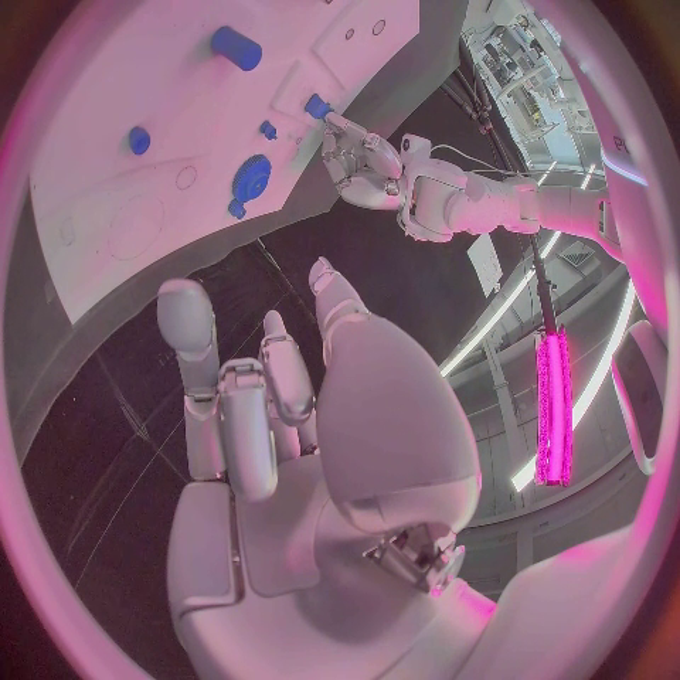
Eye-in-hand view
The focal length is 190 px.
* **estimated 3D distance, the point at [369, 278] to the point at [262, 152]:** 86.5 centimeters
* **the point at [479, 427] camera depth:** 238.1 centimeters
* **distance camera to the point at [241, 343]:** 74.6 centimeters
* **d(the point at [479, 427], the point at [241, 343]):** 332.4 centimeters
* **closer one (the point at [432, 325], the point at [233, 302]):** the point at [233, 302]
